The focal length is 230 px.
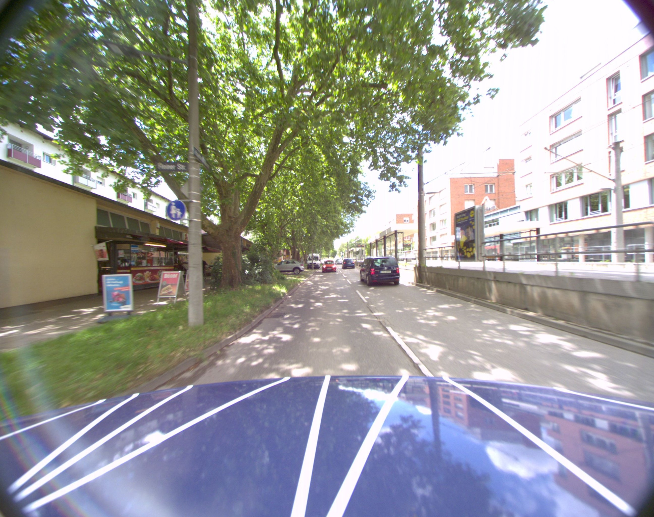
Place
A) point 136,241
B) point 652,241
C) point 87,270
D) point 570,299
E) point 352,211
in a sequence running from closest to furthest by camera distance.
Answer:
1. point 652,241
2. point 570,299
3. point 87,270
4. point 136,241
5. point 352,211

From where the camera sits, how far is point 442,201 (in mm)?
42558

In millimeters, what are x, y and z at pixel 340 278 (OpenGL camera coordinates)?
(1055, -1528, -20074)

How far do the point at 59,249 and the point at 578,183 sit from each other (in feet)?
109

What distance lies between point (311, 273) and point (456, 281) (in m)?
20.1

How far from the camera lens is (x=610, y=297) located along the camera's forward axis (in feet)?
12.6

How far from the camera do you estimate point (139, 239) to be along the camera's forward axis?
34.8ft

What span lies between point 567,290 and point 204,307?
8357 millimetres

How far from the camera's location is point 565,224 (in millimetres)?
20416

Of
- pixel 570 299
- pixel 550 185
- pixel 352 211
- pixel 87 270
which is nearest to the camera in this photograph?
pixel 570 299

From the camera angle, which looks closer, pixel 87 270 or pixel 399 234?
pixel 87 270

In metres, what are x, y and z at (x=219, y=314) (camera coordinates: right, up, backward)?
(-2.87, -1.41, -6.04)

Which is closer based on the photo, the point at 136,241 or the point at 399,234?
the point at 136,241

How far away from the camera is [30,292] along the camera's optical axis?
7031mm

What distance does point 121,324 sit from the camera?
18.1ft

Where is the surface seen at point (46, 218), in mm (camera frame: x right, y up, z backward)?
(-9229, 1391, -7527)

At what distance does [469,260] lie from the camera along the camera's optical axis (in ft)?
26.0

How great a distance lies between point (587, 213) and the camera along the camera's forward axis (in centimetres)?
1971

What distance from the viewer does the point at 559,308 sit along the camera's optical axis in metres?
4.74

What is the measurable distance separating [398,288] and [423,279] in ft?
4.37

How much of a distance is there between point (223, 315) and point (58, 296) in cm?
692

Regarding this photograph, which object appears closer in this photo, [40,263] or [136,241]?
[40,263]

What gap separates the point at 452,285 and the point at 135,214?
49.9 feet
